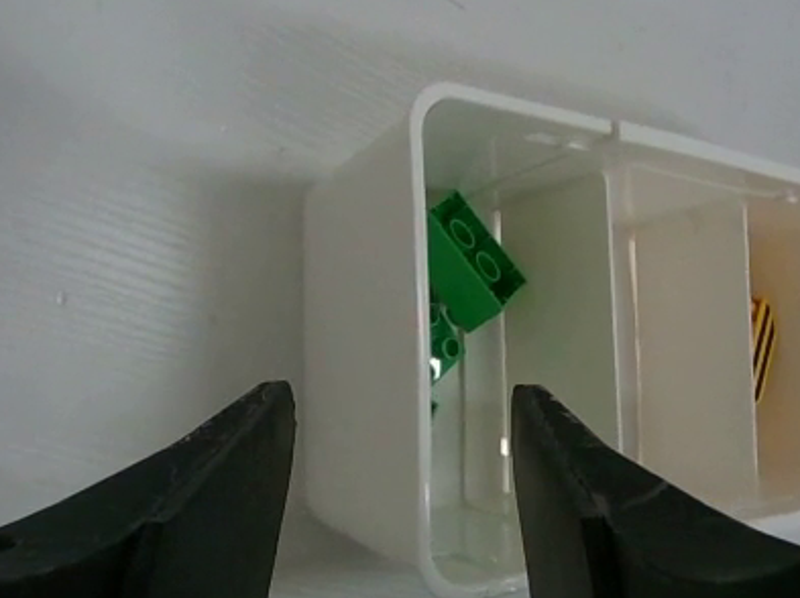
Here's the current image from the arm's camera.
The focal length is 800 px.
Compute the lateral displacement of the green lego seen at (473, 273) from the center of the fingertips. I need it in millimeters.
17 mm right, roughly.
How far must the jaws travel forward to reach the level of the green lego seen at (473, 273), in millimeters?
Roughly 116 mm.
